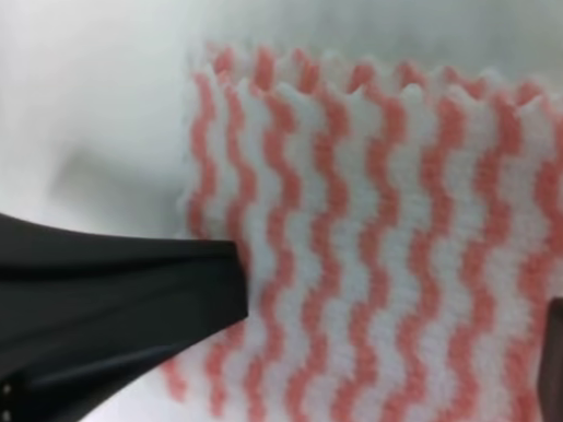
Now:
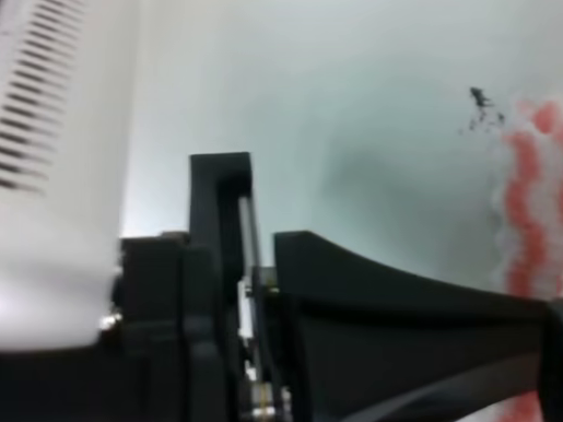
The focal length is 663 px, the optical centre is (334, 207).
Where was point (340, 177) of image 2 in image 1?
[101, 173]
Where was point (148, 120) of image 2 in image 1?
out of view
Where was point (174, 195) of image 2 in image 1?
out of view
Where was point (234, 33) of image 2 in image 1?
out of view
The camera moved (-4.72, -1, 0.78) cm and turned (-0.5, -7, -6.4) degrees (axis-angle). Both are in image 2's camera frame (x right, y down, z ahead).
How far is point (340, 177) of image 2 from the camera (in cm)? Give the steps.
Same point in image 1: (101, 173)
Lens distortion: small
Corrected for the turn = (101, 173) rotated by (0.5, 7, 6.4) degrees = (194, 148)
Disparity in x = 194 - 340 = -146 px
Pixels from centre = 194 - 334 = -140 px
Depth = (focal length · move right - pixels from centre · move ahead) / disparity = (663 · (-4.72) - (-140) · 0.78) / (-146) = (-3129.36 - (-109.2)) / (-146) = -3020.16 / (-146) = 20.7 cm
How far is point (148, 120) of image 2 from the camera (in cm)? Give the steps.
Same point in image 1: out of view, so can't triangulate
Estimated depth ≈ 25.1 cm
